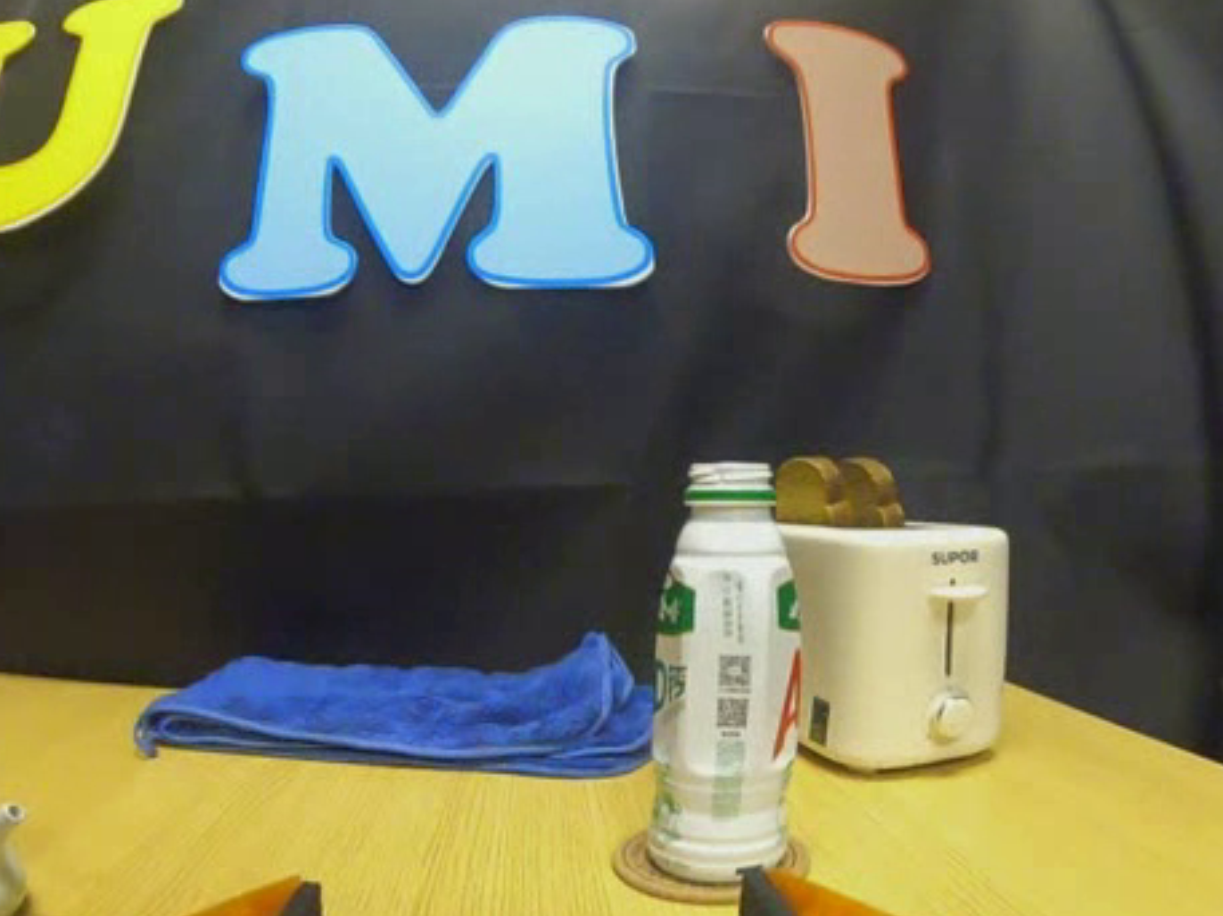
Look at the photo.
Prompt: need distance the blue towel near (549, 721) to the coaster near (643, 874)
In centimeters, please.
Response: Approximately 18.7 centimeters.

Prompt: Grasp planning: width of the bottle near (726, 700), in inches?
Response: Approximately 2.3 inches.

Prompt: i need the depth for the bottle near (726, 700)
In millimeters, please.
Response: Approximately 333 millimeters.

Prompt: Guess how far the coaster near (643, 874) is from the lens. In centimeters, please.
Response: Approximately 35.6 centimeters.

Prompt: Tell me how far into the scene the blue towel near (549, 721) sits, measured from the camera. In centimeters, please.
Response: Approximately 53.5 centimeters.

